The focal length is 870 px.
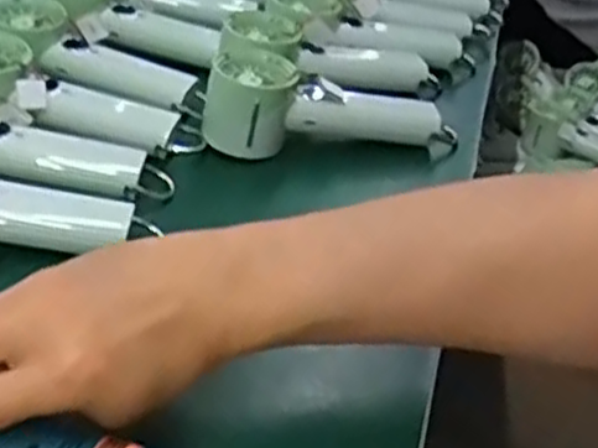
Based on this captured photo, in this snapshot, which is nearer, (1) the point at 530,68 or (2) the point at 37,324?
(2) the point at 37,324

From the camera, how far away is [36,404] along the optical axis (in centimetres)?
36.0

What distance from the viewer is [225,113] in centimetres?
62.9

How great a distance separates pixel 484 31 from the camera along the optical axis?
0.855 m

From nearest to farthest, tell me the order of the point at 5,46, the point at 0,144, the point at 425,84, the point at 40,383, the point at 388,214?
the point at 40,383
the point at 388,214
the point at 0,144
the point at 5,46
the point at 425,84

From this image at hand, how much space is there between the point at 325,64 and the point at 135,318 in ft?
1.319

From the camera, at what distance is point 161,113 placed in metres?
0.644

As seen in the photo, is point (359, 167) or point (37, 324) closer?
point (37, 324)

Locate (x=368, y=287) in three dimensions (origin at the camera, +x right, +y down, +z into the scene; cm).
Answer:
(3.2, 2.9, 40.3)

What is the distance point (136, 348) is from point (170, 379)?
0.88 inches

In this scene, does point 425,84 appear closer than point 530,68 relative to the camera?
Yes

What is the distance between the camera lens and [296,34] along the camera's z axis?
0.703 m

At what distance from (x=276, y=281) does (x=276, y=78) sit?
276 mm

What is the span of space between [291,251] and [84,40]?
1.254ft

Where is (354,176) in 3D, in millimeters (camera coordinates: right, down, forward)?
(43, -37, 673)

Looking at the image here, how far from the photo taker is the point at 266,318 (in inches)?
15.69

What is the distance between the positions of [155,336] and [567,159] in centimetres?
100.2

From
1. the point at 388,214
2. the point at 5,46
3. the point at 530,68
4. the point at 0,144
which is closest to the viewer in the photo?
the point at 388,214

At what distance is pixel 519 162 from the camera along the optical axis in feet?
4.156

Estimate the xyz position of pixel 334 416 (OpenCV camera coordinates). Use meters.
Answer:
(0.020, 0.106, 0.481)

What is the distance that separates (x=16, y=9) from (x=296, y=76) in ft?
0.809

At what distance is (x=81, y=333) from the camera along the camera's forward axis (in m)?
0.361

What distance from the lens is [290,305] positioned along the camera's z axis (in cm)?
40.0
